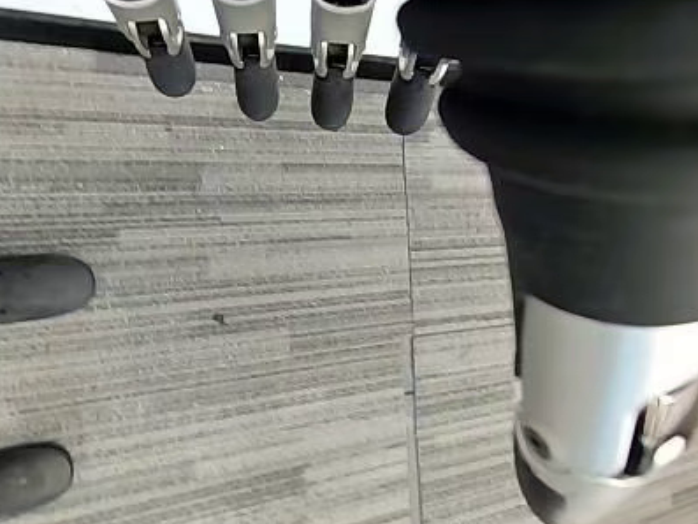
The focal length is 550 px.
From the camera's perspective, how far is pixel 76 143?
51.1cm

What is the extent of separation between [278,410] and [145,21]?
0.524 meters

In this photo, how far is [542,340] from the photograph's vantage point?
8.0 cm

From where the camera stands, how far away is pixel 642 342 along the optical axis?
72 mm

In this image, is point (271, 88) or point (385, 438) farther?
point (385, 438)

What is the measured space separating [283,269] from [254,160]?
0.125 metres

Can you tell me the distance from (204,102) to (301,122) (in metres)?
0.112

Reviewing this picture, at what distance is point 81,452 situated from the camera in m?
0.511

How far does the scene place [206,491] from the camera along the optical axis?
564 mm

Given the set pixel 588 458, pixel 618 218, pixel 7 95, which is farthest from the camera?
pixel 7 95

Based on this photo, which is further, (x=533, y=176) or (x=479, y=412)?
(x=479, y=412)

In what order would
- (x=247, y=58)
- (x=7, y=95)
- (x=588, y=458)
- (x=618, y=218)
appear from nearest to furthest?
(x=618, y=218) < (x=588, y=458) < (x=247, y=58) < (x=7, y=95)

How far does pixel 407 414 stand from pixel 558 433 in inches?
24.03

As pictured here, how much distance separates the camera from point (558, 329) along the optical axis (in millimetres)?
76

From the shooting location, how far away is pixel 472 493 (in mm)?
722

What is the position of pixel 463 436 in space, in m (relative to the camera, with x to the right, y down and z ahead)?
(0.141, 0.221, 0.718)

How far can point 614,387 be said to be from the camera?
0.255 ft

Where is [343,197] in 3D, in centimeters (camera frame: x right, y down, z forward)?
(-0.8, -7.5, 64.2)

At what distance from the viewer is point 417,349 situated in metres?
0.688

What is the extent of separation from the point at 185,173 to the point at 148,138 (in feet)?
0.166

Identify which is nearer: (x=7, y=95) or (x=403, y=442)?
(x=7, y=95)

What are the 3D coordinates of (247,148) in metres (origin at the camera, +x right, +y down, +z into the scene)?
(-0.112, -0.124, 0.589)

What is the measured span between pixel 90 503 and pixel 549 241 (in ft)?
1.879
